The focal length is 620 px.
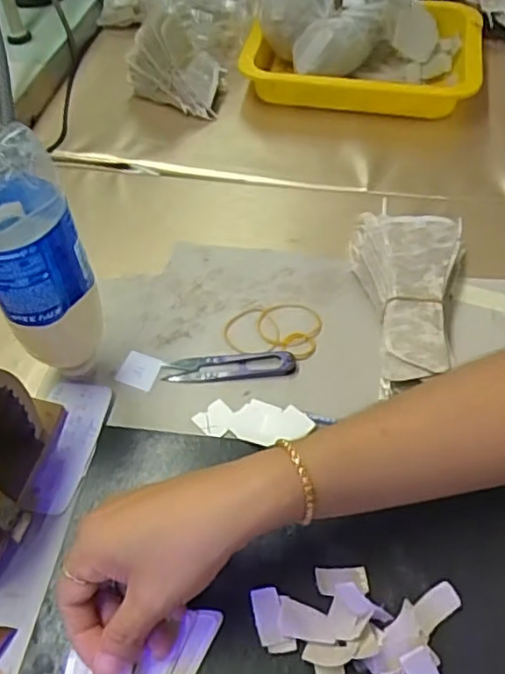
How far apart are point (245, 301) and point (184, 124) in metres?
0.267

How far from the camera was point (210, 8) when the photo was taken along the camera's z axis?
780 millimetres

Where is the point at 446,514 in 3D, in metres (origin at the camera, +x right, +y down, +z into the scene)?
(0.118, 0.108, 0.379)

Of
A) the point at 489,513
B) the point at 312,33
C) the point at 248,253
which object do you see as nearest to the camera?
the point at 489,513

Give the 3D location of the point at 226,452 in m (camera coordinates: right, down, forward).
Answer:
(-0.017, 0.078, 0.414)

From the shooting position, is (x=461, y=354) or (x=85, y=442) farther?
(x=461, y=354)

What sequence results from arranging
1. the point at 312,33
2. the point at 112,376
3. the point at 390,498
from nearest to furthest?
the point at 390,498 → the point at 112,376 → the point at 312,33

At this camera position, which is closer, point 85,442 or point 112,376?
point 85,442

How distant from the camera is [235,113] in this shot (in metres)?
0.696

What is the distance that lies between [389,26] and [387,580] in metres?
0.587

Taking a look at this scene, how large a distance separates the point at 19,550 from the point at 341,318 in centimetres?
29.6

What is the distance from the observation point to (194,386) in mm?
472

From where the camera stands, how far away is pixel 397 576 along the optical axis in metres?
0.360

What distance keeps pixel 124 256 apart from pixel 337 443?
12.14 inches

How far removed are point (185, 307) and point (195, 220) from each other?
107 millimetres

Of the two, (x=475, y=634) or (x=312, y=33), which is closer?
(x=475, y=634)

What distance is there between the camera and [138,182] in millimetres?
632

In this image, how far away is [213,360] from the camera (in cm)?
48.1

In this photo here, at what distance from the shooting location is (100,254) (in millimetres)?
545

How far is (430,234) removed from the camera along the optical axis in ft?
1.690

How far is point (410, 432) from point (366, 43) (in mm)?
515

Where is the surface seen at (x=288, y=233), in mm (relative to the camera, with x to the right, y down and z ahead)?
(33, -93, 573)

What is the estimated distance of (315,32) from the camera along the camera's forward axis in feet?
2.249
